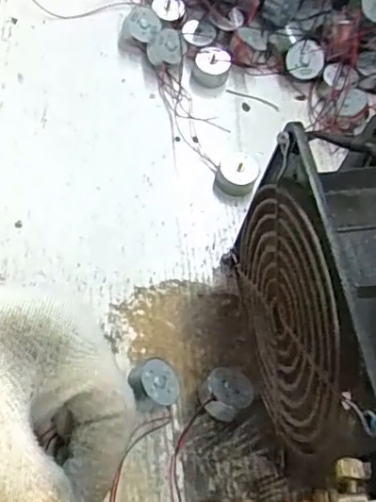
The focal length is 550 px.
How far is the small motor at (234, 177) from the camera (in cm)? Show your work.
Endpoints: (215, 174), (259, 174)
Actual size: about 2.7 cm
Apparent size = 259 - 215 = 44 px
Depth = focal length * actual size / apparent size = 550 * 2.7 / 44 = 33.8 cm
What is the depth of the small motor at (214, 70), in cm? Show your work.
Endpoints: (211, 46), (211, 88)
Actual size: about 2.8 cm
Apparent size = 88 - 46 = 42 px
Depth = focal length * actual size / apparent size = 550 * 2.8 / 42 = 36.7 cm
